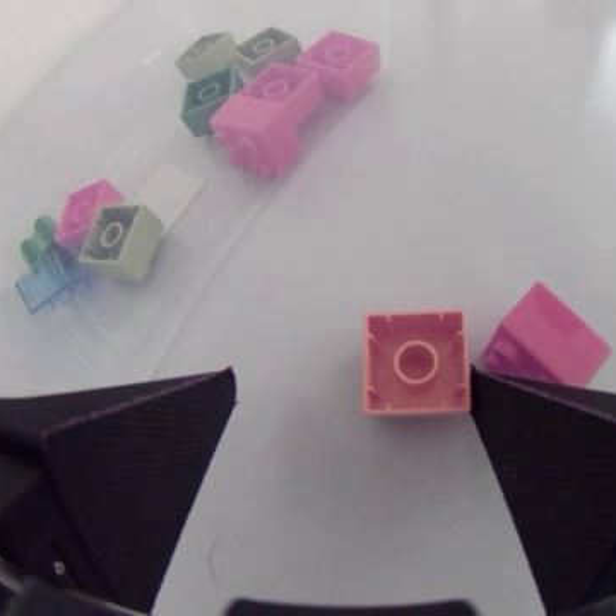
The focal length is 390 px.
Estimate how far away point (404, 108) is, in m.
0.186
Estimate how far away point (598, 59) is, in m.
0.185
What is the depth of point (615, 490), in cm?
4.7
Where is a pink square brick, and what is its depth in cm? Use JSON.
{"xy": [413, 341], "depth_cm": 11.5}
